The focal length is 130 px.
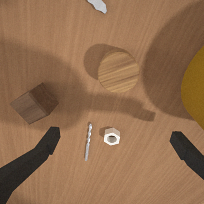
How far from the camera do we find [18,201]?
25.1cm

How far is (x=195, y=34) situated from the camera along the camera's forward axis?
3.70 inches

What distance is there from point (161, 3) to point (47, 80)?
10.8cm

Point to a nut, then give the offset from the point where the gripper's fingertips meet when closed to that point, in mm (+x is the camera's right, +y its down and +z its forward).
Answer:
(111, 139), offset (0, 15, 34)

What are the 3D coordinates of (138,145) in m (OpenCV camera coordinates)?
(0.042, 0.049, 0.151)

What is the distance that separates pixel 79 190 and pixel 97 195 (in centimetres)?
3.1

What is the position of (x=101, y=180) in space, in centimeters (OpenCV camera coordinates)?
(0.0, 11.4, 19.1)

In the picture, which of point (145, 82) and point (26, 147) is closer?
point (145, 82)

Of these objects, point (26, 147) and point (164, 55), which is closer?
point (164, 55)

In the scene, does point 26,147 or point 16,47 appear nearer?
point 16,47

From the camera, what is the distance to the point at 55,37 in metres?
0.104

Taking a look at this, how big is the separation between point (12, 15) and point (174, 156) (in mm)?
208

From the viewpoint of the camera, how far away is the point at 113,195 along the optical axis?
0.207m

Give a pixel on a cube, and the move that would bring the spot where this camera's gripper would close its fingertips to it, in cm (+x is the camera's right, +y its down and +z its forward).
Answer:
(35, 104), offset (-6.6, -2.6, -0.5)

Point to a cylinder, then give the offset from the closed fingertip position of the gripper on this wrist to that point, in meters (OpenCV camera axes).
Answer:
(118,71), offset (0.001, -0.049, -0.020)

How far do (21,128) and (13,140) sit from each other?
0.088ft

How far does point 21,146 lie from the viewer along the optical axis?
0.569 ft

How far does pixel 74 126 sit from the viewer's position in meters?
0.147

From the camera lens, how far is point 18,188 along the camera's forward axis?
22.7 centimetres

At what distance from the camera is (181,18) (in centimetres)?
9.0
